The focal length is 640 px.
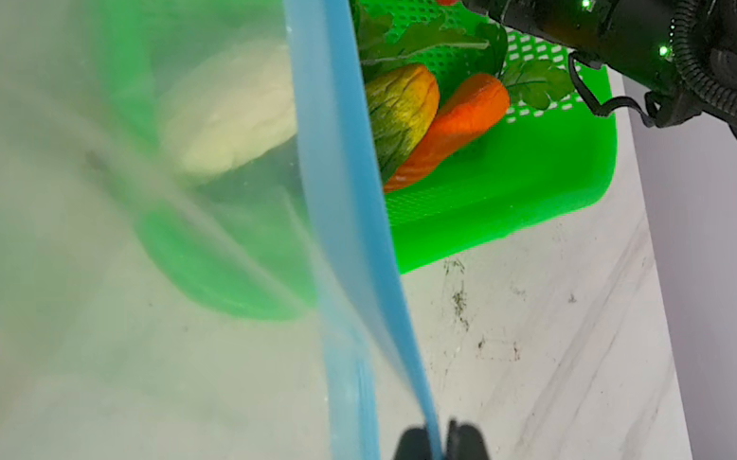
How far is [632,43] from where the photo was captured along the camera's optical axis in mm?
337

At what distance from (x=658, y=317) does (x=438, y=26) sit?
0.43 meters

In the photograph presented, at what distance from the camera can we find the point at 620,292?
64.0 cm

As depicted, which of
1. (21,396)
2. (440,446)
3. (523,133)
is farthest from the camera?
(523,133)

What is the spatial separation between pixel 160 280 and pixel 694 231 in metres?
0.63

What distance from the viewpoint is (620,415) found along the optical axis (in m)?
0.62

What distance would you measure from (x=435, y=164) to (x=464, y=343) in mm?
126

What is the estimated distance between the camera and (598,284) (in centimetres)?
61.3

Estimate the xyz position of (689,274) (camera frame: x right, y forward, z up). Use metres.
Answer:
(0.384, 0.746, -0.049)

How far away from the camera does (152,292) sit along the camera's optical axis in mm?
330

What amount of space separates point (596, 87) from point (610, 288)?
0.24m

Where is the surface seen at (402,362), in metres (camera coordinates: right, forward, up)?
(0.005, 0.091, -0.016)

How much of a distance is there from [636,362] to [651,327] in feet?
0.17

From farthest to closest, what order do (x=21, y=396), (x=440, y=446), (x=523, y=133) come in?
(x=523, y=133) > (x=21, y=396) > (x=440, y=446)

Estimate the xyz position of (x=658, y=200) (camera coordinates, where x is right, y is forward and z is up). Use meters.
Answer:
(0.358, 0.759, 0.035)

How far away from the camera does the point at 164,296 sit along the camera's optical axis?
33.4cm

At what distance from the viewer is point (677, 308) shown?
76.4cm

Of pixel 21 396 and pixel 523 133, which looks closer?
pixel 21 396

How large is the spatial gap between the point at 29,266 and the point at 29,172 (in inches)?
1.47

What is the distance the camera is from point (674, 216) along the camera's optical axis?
748mm

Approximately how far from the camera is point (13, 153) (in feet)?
0.96

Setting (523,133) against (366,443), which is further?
(523,133)
